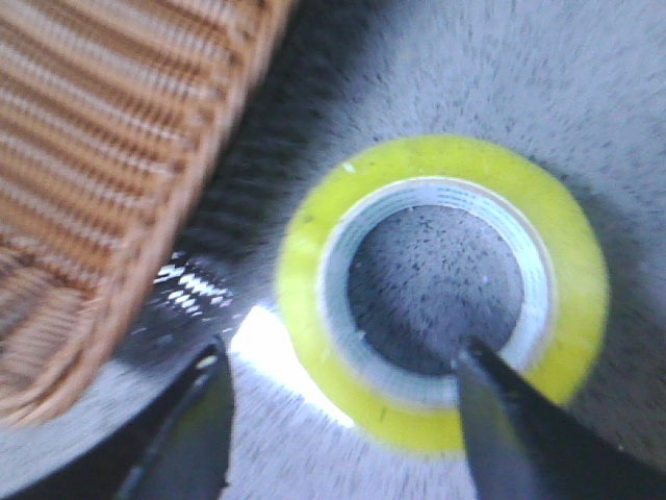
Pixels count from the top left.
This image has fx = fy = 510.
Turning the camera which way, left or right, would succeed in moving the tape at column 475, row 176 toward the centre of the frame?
right
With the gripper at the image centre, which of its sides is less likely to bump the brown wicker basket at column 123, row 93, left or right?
right
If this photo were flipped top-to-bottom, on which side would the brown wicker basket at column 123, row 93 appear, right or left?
left
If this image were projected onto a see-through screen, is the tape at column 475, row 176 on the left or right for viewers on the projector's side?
right
